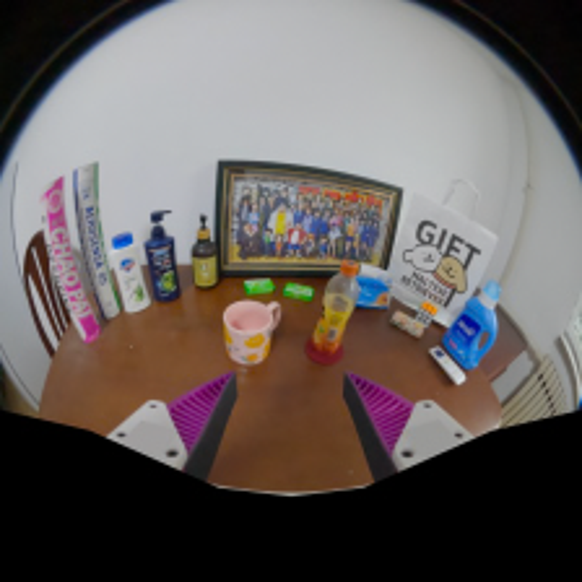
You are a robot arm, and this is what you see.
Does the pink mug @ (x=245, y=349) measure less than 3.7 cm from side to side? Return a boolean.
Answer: False
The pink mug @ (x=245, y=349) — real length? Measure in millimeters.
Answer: Around 122 mm long.
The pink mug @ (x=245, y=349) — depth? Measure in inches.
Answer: 16 in or so.
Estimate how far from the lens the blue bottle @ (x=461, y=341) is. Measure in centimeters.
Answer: 49 cm or so.
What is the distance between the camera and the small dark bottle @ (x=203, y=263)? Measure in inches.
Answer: Around 22 in.
